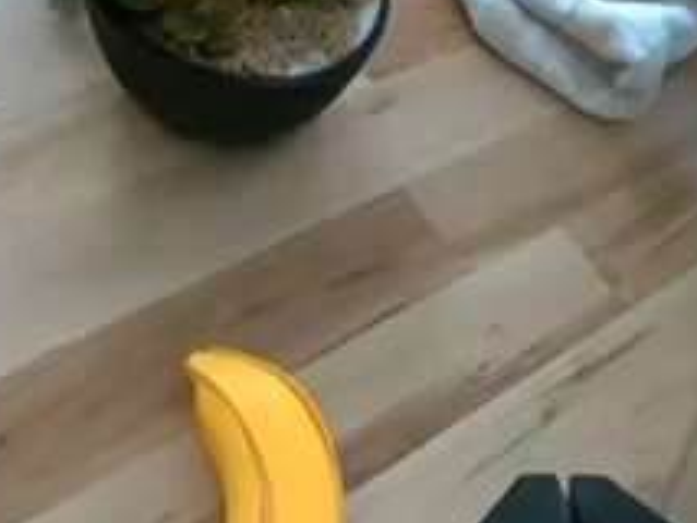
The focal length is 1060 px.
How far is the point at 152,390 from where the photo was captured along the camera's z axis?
1.128 feet

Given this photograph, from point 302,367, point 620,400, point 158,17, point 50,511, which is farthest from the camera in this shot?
point 620,400

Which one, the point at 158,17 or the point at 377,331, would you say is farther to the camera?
the point at 377,331

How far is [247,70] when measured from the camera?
1.141 feet

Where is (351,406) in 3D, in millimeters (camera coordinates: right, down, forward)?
(2, 49, 358)

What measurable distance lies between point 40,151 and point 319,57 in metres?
0.10

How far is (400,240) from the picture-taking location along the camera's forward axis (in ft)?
1.31

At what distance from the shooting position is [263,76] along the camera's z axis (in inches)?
13.61

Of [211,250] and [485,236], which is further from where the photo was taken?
[485,236]

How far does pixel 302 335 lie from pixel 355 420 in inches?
1.37

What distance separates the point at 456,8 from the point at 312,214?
5.28 inches

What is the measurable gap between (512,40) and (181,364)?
0.21m

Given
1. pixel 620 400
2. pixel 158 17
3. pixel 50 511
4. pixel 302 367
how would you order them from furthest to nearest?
1. pixel 620 400
2. pixel 302 367
3. pixel 158 17
4. pixel 50 511

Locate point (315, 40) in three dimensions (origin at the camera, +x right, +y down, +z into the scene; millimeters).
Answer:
(-9, -72, 359)

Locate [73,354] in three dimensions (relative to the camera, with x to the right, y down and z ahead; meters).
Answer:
(-0.085, 0.030, 0.343)

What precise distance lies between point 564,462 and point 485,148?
136 mm

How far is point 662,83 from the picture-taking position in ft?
1.59

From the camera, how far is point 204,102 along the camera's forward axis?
36.2 centimetres

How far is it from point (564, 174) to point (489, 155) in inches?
1.31

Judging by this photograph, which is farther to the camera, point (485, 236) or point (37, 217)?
point (485, 236)

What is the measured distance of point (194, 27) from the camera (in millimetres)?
334

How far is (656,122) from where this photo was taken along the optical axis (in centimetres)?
47.0

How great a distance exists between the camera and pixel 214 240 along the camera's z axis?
37.8 cm
